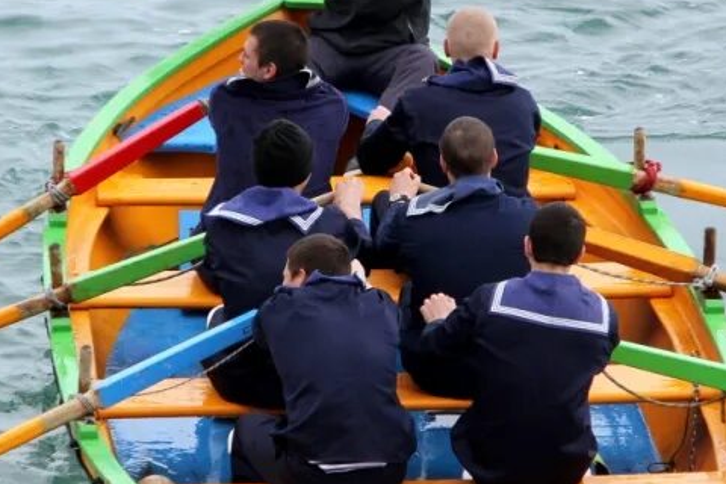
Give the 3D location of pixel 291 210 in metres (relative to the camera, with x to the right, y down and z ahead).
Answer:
(-0.29, -0.12, 15.86)

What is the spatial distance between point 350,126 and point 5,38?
9.36m

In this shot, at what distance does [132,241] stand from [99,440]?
5.30 m

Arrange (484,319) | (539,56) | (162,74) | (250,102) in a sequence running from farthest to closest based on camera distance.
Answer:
(539,56)
(162,74)
(250,102)
(484,319)

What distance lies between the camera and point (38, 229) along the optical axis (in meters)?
24.8

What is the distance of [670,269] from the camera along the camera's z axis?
17990 millimetres

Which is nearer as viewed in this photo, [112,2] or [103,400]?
[103,400]

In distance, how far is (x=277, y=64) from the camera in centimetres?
1757

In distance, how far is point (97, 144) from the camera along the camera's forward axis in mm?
21235

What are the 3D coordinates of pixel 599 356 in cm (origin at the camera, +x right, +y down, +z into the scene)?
(85, 41, 1423)

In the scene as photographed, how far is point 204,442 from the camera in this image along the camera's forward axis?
17.2m

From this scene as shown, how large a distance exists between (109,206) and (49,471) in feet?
6.37

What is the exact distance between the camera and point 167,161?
2174 cm

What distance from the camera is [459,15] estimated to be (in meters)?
17.9

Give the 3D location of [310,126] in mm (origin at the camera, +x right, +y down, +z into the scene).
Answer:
(-234, -520, 17776)

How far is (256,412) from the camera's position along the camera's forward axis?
15.8 m

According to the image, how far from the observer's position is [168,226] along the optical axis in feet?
68.8

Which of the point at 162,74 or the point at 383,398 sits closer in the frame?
the point at 383,398

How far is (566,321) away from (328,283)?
3.03 feet

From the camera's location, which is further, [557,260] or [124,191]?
[124,191]

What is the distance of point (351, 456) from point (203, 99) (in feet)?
23.4

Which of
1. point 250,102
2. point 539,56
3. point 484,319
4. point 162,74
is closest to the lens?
point 484,319

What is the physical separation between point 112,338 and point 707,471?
13.5 ft
